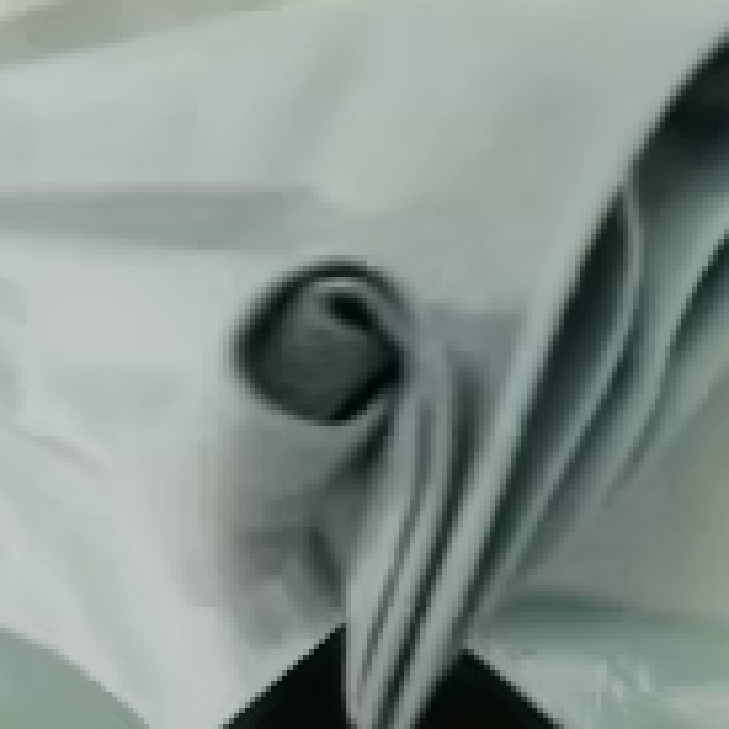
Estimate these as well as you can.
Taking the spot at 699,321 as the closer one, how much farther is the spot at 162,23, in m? Something like 0.058 m.
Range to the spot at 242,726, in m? Roughly 0.148 m.
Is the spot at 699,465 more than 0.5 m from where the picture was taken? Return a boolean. false
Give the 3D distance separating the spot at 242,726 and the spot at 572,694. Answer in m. ~0.110 m
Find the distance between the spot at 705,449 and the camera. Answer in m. About 0.217 m.
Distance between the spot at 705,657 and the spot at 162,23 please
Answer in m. Around 0.171 m.
